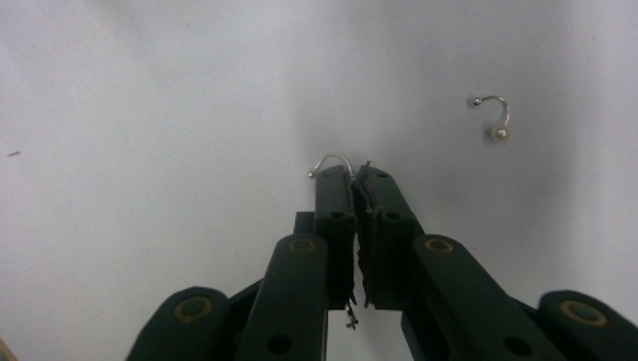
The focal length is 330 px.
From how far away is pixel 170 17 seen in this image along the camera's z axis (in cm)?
8.9

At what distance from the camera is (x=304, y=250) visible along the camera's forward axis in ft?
0.234

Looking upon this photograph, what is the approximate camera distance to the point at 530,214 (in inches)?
4.51

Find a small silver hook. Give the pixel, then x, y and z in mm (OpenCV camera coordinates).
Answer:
(331,155), at (4, -8, 104)

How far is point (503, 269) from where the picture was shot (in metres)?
0.122

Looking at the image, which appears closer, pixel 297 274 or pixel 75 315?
pixel 297 274

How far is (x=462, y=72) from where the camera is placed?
0.318 feet

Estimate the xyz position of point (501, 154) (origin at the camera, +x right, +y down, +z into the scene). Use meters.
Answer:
(0.060, -0.008, 0.106)

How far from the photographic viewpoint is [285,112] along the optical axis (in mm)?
99

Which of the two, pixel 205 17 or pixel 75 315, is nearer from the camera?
pixel 205 17

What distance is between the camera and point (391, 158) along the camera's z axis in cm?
10.5

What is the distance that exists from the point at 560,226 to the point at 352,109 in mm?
87

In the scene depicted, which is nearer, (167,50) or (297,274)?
(297,274)

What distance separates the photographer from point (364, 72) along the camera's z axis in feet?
0.315

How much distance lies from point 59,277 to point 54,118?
2.30 inches

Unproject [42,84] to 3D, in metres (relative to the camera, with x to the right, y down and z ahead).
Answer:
(-0.080, -0.027, 0.094)

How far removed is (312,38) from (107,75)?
60 mm

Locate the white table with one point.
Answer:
(151,113)

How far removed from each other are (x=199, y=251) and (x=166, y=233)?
0.013 meters
